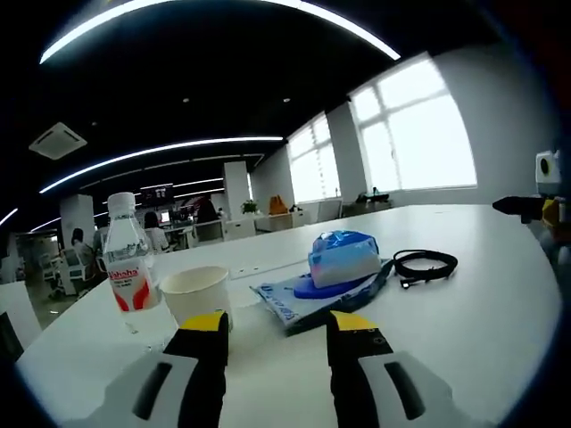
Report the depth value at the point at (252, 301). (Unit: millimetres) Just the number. 281
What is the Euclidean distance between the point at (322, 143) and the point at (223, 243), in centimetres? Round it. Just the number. 342
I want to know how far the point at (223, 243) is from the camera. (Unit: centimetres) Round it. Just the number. 94
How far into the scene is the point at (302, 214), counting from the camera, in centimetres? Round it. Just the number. 358
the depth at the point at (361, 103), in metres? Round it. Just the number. 2.38
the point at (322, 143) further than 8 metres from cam no
